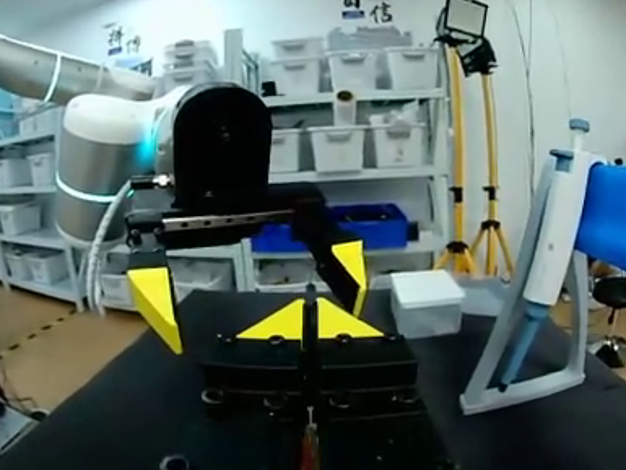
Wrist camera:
[request] For the log: distance between point (509, 208) and point (313, 65)?
a: 1.7 meters
b: 2.8 meters
[reply] a
[request] Point (501, 191) and point (430, 238): distance?
a: 0.8 meters
b: 1.9 meters
c: 0.5 meters
d: 1.3 meters
[reply] a
[request] ok so point (509, 208) and point (313, 65), which one is further away from the camera in this shot
a: point (509, 208)
b: point (313, 65)
[reply] a
[request] Please report the distance between the lens and point (223, 288).
a: 4.4 meters
b: 1.0 meters
c: 2.1 meters
[reply] c
[request] Which is at less depth: point (430, 238) or point (96, 44)?
a: point (430, 238)
b: point (96, 44)
[reply] a
[request] Guess how far point (221, 267) is from the lens.
a: 1.3 meters
b: 2.2 meters
c: 0.8 meters
[reply] b
